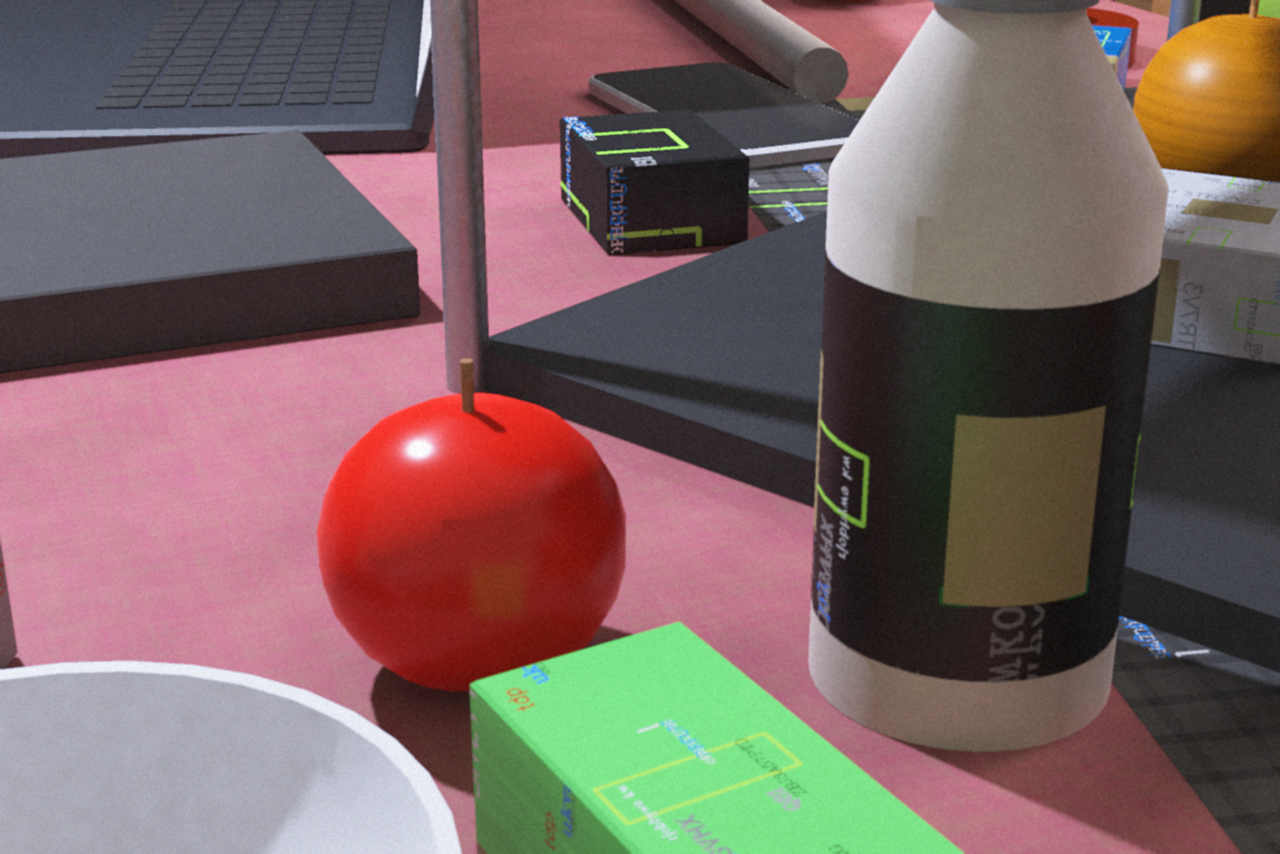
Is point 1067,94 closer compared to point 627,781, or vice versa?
point 627,781

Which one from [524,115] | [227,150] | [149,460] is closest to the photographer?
[149,460]

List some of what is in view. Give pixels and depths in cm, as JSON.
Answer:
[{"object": "laptop", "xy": [214, 73], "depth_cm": 81.0}]

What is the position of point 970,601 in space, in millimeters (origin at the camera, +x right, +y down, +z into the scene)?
(59, 31, 335)

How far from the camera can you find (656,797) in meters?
0.26

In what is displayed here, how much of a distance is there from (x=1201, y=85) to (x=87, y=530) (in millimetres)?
369

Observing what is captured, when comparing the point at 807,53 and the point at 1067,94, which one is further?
the point at 807,53

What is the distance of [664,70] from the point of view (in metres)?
0.84

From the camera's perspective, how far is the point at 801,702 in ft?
1.19

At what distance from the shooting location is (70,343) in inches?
20.68

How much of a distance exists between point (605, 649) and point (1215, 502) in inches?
7.21

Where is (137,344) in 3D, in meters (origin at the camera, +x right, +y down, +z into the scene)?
(-0.144, -0.024, 0.533)

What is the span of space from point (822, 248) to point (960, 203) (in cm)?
27.9

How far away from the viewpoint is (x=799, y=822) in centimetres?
25.2

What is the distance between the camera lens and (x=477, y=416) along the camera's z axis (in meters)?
0.35

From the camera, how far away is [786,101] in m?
0.78

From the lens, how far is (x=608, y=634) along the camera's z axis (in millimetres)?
387

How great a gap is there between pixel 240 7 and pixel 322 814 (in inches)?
29.14
